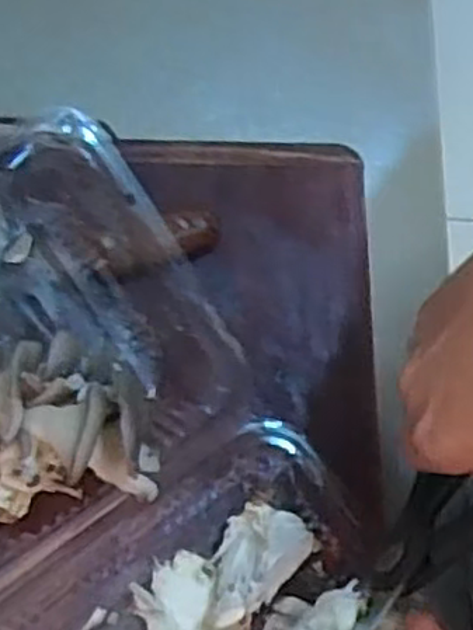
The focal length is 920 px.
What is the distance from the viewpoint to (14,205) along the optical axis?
46.7 centimetres

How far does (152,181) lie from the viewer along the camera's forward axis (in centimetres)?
53.0

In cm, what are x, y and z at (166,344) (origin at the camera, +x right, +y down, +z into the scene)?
(-3.7, 1.5, 48.8)

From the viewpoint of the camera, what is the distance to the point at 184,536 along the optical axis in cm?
45.7

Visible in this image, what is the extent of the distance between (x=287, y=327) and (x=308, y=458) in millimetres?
81

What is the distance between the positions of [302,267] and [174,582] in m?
0.183

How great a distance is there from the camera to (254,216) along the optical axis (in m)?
0.520

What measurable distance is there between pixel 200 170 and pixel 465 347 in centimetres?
23.4

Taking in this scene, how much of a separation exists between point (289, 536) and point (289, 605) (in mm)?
43

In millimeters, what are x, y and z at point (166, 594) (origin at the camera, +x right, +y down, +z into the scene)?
(-33, 132, 440)

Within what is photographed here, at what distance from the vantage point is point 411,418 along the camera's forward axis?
363 millimetres

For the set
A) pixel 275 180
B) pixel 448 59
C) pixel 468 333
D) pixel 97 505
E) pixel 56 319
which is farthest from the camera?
pixel 448 59

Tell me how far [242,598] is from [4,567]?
10.8 cm

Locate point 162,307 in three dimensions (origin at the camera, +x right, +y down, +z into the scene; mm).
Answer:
(-40, -4, 487)

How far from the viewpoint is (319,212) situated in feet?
1.709

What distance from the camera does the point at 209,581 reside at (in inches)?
17.40

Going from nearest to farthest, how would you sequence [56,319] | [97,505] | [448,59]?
[97,505]
[56,319]
[448,59]

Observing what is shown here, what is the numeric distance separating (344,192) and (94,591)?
0.830 feet

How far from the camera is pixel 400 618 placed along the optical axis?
36.1cm

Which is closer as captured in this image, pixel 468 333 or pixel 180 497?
pixel 468 333

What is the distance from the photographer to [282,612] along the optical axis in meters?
0.388

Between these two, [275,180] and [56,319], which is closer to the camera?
[56,319]
